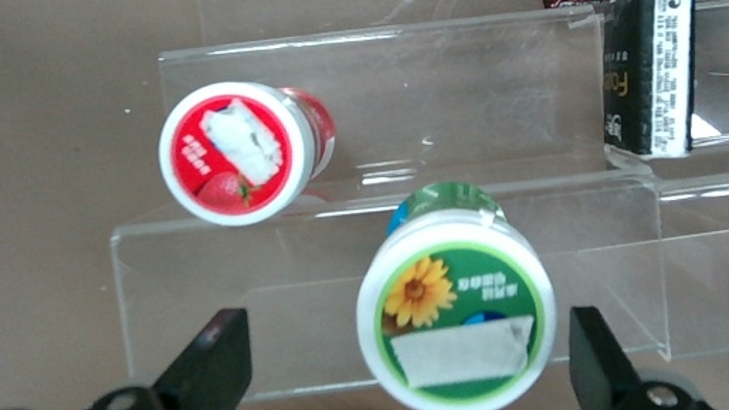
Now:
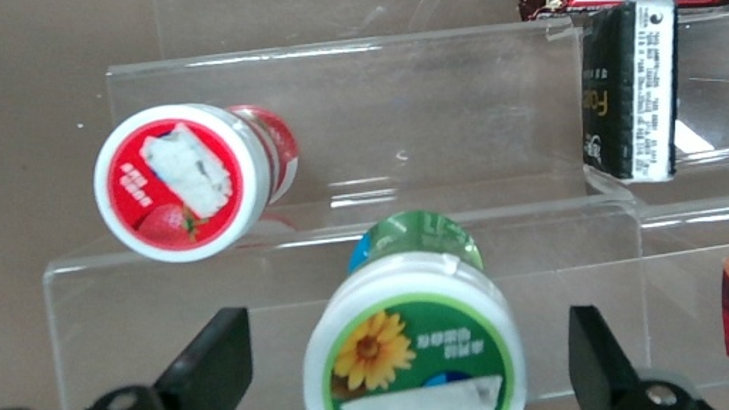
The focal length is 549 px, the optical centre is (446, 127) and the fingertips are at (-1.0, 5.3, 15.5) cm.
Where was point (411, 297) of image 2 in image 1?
[452, 245]
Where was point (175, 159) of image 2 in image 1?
[231, 131]
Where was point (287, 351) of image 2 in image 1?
[329, 311]
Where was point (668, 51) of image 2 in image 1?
[686, 34]
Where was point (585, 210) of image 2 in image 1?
[605, 183]
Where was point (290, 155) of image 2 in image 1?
[328, 134]
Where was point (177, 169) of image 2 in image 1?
[234, 140]
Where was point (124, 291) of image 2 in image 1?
[183, 254]
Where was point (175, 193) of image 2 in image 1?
[231, 162]
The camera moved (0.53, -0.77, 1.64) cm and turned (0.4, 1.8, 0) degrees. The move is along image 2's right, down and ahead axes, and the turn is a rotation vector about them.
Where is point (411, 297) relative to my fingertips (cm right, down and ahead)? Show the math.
Same point in image 1: (452, 245)
Lens distortion: small
Without the rotation = (452, 245) rotated by (-0.4, -1.8, 0) degrees = (435, 249)
Parallax in y = 249 - 297 = -48 px
Pixels from centre = 249 - 127 = 122 px
Depth = (focal length · move down - pixels from centre · move ahead) / parallax = (549 · (-0.77) - 122 · 1.64) / (-48) = (-422.73 - 200.08) / (-48) = -622.81 / (-48) = 13.0 cm
Right of the camera = (x - centre x) · depth / focal length = (411 - 446) · 13.0 / 549 = -0.8 cm
Down from the camera = (y - centre y) · depth / focal length = (297 - 127) · 13.0 / 549 = 4.0 cm
From the fingertips = (right, down, depth) - fingertips = (-0.8, 4.0, 13.0) - (-1.0, 5.3, 15.5) = (0.2, -1.3, -2.5) cm
Would closing now pinch that exact spot? maybe
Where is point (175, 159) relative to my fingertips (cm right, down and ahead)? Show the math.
Same point in image 1: (231, 131)
Lens distortion: small
Without the rotation = (231, 131) rotated by (-0.4, -1.8, 0) degrees = (211, 135)
Parallax in x = 211 - 175 = 36 px
Pixels from centre = 211 - 446 = -235 px
Depth = (focal length · move right - pixels from centre · move ahead) / parallax = (549 · 0.53 - (-235) · 1.64) / 36 = (290.97 - (-385.4)) / 36 = 676.37 / 36 = 18.8 cm
Right of the camera = (x - centre x) · depth / focal length = (175 - 446) · 18.8 / 549 = -9.3 cm
Down from the camera = (y - centre y) · depth / focal length = (159 - 127) · 18.8 / 549 = 1.1 cm
From the fingertips = (right, down, depth) - fingertips = (-9.3, 1.1, 18.8) - (-1.0, 5.3, 15.5) = (-8.3, -4.2, 3.3) cm
Would closing now pinch that exact spot? no
